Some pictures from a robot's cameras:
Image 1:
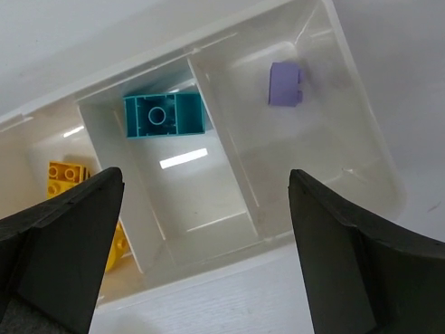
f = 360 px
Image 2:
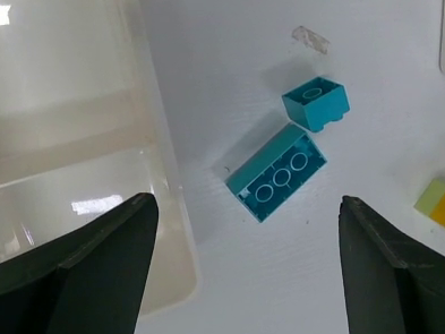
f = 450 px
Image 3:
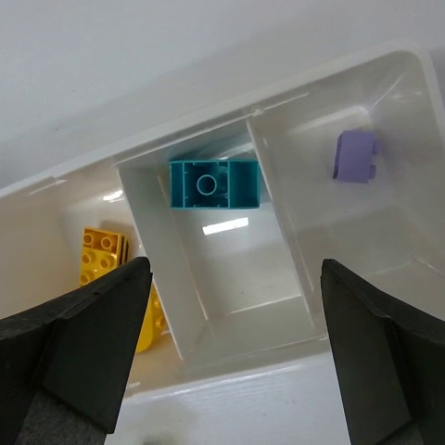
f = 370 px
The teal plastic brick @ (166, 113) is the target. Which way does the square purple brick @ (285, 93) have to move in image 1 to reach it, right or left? left
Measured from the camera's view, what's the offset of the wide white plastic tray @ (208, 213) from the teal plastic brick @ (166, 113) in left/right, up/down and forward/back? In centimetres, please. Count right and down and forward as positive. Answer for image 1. +2.9, +8.3, +4.4
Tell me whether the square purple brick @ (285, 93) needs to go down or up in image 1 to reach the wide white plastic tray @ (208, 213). down
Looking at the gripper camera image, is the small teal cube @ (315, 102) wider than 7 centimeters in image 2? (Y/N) N.
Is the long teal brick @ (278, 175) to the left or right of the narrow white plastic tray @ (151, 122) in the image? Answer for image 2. right
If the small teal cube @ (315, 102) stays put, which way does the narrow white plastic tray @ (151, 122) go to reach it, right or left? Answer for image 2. right
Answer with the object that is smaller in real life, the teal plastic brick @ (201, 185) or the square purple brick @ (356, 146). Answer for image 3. square purple brick
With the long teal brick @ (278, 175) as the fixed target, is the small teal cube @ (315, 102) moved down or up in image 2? down
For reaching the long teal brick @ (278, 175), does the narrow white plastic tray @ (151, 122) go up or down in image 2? down
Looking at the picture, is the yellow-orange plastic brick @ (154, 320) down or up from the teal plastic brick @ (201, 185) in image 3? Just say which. down
